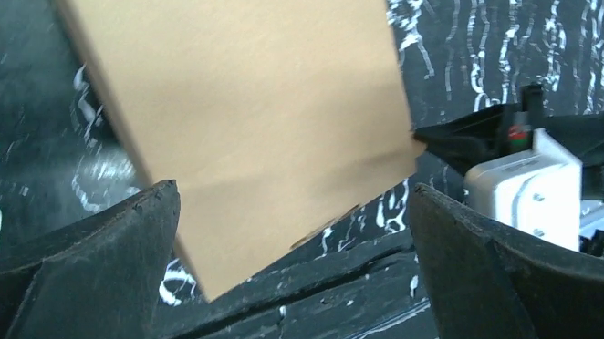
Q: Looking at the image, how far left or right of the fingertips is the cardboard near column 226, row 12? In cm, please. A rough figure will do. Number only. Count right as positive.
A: -4
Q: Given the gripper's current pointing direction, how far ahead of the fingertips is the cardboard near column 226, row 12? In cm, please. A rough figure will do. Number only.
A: 11
